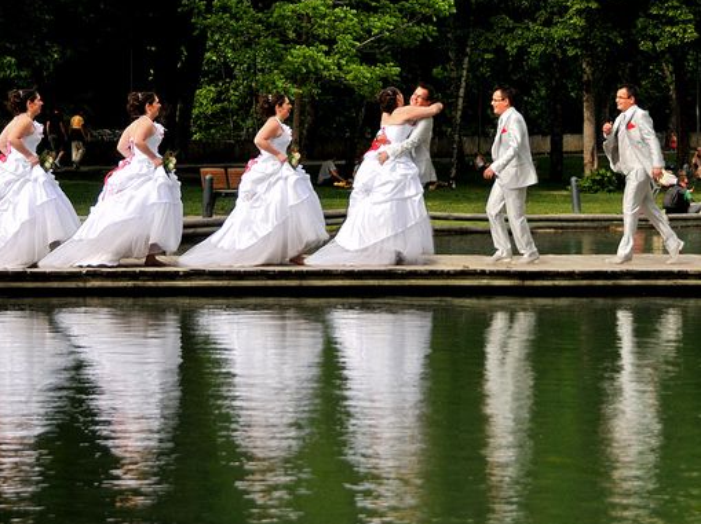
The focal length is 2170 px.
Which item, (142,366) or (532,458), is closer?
(532,458)

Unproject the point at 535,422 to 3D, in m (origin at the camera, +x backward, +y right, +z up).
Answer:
(-12.67, 1.08, -0.94)

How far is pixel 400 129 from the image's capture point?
78.9ft

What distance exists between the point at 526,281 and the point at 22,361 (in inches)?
298

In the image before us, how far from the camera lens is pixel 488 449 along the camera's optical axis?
1168cm

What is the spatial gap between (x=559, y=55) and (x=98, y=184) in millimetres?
14234

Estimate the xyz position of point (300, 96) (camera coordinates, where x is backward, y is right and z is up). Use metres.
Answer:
(-59.89, -1.37, 4.57)

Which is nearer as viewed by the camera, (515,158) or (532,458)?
(532,458)

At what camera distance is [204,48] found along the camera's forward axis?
199 feet

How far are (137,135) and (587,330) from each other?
7.00m

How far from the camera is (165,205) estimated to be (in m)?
23.6

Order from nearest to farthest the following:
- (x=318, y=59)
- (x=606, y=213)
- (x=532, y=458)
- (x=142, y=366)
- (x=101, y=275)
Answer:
1. (x=532, y=458)
2. (x=142, y=366)
3. (x=101, y=275)
4. (x=606, y=213)
5. (x=318, y=59)

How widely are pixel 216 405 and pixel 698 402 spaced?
3022 mm

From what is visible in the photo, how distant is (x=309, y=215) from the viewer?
2402cm

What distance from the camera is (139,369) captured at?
15.5 metres

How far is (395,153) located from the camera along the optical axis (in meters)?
23.9

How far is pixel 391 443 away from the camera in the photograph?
11.9m

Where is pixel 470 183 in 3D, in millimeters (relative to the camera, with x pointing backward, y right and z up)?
(-66363, 3674, 2407)

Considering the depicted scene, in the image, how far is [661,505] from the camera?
10.00m

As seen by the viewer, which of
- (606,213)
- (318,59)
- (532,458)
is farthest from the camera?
(318,59)

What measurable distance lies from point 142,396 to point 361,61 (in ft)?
156

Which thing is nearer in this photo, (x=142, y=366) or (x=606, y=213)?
(x=142, y=366)

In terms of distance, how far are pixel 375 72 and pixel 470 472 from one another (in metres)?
45.4
